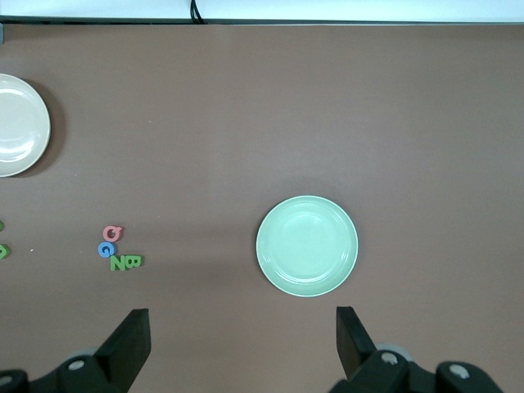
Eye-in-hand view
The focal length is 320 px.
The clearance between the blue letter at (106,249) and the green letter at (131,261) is 18mm.
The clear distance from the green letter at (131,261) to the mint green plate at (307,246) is 232mm.
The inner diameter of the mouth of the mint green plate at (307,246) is 185mm.
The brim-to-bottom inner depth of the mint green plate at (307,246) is 18mm.
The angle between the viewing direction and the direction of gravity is 1 deg.
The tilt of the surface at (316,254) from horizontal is 1 deg.
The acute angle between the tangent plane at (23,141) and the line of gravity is 89 deg.
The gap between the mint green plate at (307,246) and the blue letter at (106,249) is 283mm.
